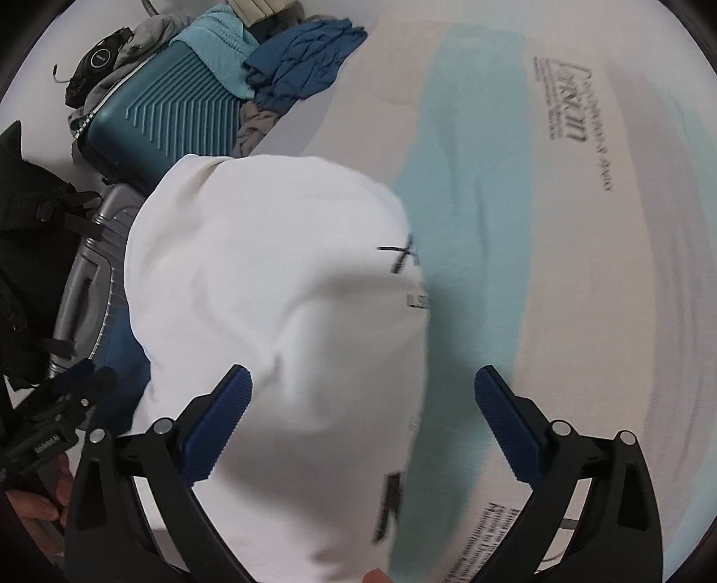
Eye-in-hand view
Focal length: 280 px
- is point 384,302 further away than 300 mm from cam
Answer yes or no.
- No.
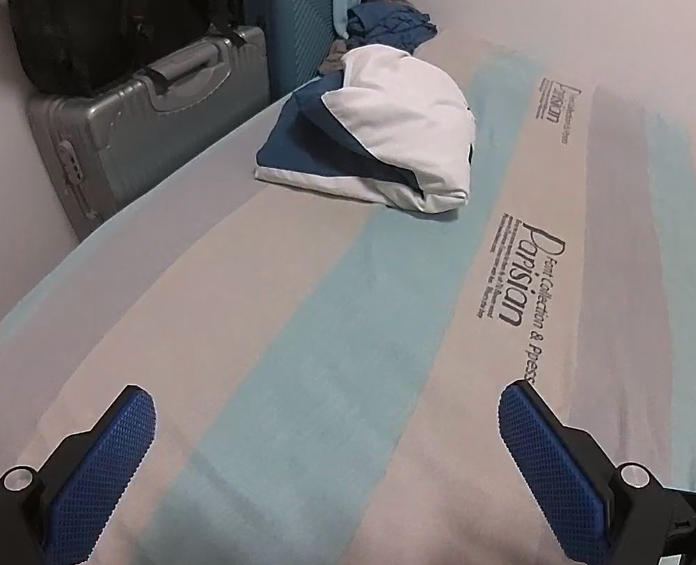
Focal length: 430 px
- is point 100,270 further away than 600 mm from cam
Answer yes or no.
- No.
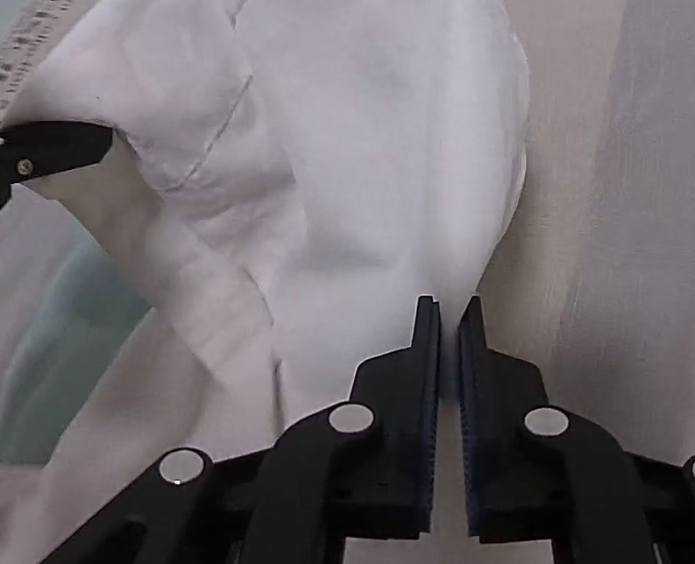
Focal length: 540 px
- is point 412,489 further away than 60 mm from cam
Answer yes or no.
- Yes.
